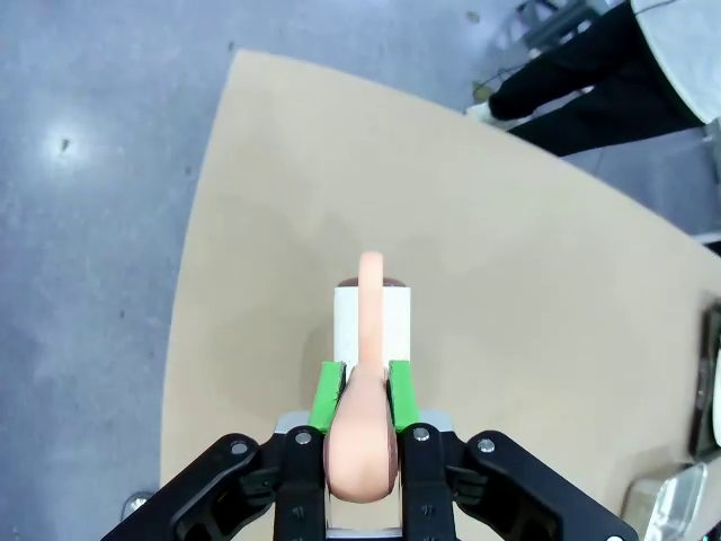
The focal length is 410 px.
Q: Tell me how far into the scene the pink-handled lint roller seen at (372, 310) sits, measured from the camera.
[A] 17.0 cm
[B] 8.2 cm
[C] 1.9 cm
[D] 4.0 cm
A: [A]
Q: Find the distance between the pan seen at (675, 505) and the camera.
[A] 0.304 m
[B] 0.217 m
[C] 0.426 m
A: [C]
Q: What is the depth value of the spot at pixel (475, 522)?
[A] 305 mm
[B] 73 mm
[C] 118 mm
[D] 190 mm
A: [A]
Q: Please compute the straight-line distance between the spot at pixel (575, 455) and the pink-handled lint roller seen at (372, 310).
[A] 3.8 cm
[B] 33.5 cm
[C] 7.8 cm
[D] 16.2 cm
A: [B]
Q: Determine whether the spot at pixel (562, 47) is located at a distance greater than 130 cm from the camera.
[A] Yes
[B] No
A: [B]
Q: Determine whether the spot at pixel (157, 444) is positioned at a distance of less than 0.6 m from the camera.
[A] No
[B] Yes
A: [A]
